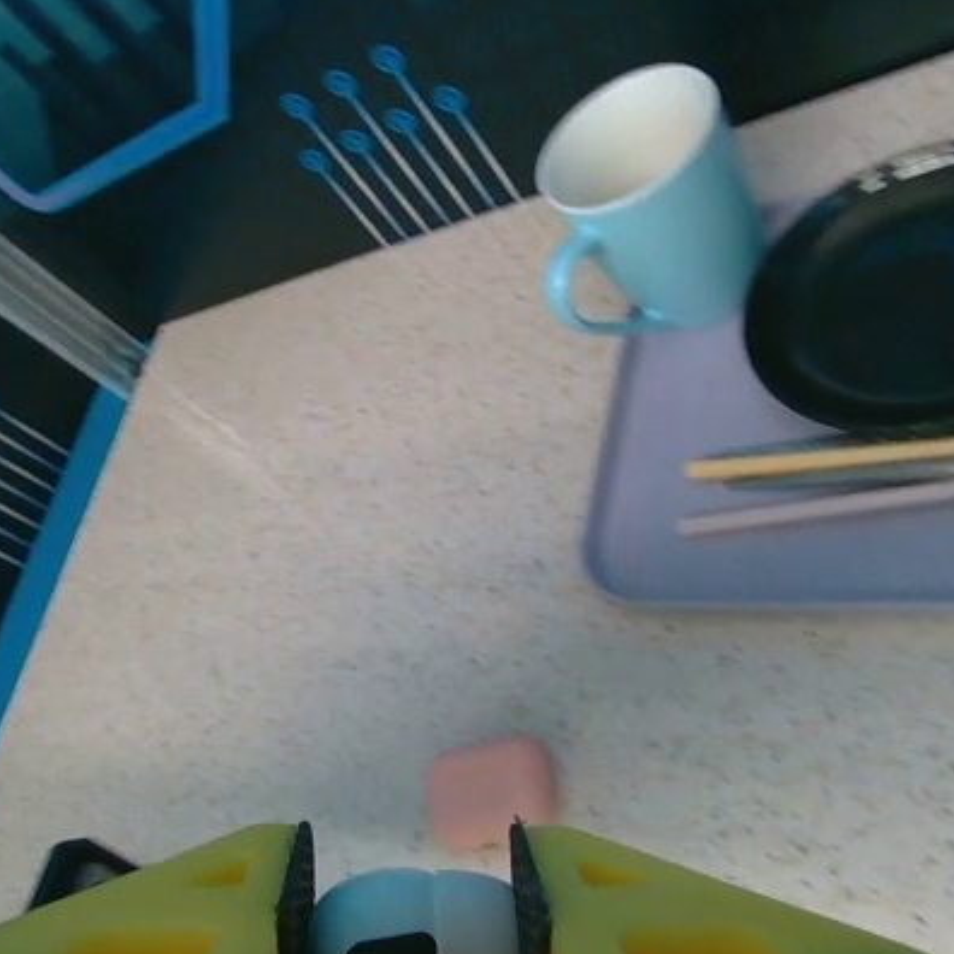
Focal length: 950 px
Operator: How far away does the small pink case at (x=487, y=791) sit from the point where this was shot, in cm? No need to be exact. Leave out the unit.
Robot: 40
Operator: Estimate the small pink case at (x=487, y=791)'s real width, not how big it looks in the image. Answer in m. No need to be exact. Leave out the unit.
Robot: 0.06
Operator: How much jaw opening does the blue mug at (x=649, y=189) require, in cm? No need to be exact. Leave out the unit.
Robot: 9
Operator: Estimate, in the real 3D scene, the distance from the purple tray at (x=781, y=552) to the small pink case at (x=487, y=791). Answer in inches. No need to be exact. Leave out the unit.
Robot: 6
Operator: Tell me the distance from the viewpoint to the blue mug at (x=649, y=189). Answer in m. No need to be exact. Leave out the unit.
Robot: 0.39
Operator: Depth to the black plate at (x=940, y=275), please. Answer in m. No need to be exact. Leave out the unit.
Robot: 0.39
